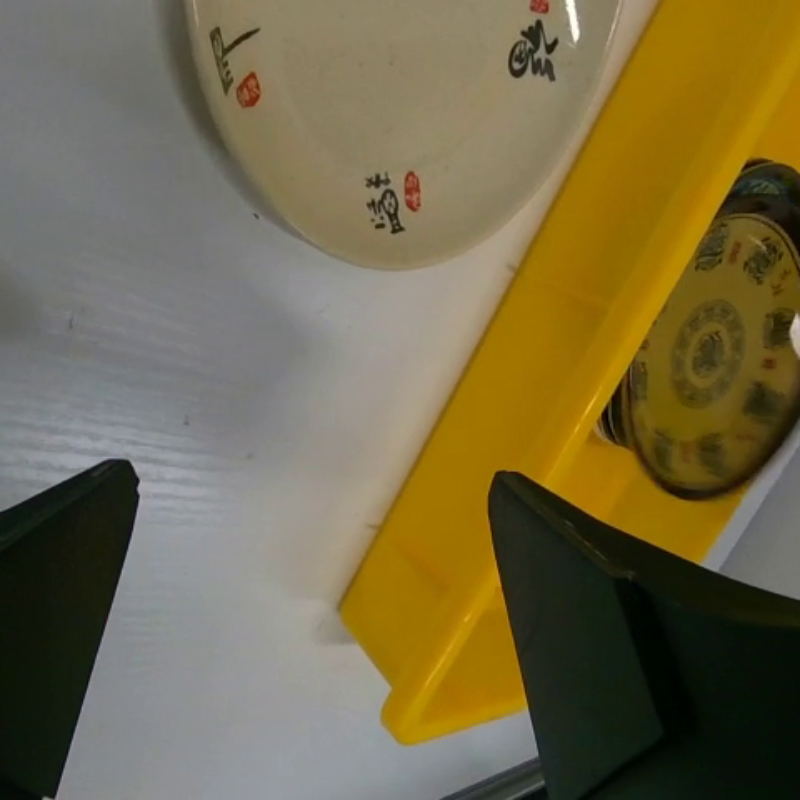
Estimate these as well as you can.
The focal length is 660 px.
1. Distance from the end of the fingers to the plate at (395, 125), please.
115mm
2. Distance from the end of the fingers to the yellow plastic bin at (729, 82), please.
194mm
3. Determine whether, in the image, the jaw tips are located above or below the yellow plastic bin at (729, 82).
below
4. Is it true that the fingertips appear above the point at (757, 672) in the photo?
yes
